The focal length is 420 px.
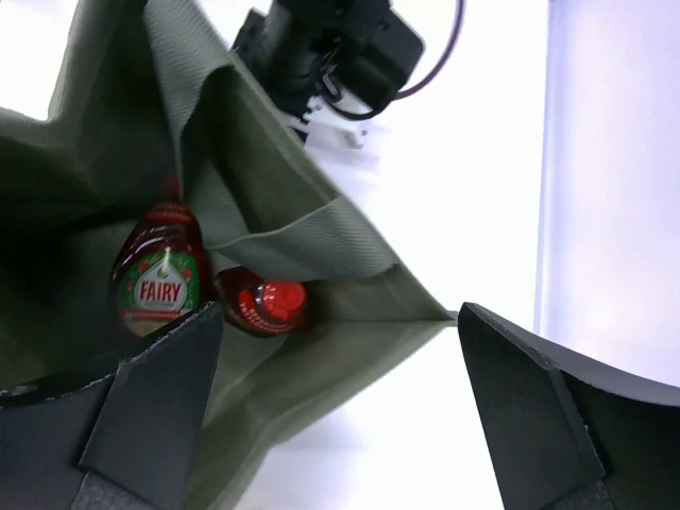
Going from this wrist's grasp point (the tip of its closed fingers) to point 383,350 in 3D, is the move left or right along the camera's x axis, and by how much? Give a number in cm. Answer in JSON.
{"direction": "right", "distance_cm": 2.1}

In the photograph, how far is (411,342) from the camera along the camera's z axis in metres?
0.20

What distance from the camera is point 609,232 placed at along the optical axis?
52.7 cm

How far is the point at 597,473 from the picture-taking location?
6.8 centimetres

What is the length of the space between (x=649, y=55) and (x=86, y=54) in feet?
2.07

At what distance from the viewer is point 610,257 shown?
0.52 meters

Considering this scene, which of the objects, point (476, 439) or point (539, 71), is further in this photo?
point (539, 71)

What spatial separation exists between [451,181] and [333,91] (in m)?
0.24

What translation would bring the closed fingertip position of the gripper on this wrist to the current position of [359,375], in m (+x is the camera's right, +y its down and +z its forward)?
(0.009, 0.037, 0.051)

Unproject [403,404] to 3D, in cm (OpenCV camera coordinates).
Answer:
(7.2, 17.7, 50.8)

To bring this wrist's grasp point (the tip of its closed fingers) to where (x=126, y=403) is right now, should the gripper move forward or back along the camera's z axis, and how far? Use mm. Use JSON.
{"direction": "back", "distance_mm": 64}

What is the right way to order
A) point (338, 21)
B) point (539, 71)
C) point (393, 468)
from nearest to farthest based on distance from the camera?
1. point (338, 21)
2. point (393, 468)
3. point (539, 71)

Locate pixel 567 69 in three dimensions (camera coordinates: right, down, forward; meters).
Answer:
(0.352, -0.299, 0.649)

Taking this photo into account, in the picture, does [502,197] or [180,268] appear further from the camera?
[502,197]

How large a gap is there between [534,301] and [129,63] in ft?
1.89

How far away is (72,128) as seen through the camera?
175 mm

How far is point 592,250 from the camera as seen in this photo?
54.6 centimetres

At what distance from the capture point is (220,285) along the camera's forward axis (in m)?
0.34

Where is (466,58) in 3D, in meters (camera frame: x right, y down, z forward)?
(0.185, -0.302, 0.622)

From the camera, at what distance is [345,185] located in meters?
0.52

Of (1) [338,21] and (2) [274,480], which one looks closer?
(1) [338,21]

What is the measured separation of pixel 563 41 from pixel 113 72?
71.5 centimetres

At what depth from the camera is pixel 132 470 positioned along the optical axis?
3.46 inches

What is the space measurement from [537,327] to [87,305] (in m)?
0.56

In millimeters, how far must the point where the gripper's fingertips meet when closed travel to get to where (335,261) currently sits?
53

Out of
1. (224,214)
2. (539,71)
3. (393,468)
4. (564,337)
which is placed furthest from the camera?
(539,71)

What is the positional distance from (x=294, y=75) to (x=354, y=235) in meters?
0.24
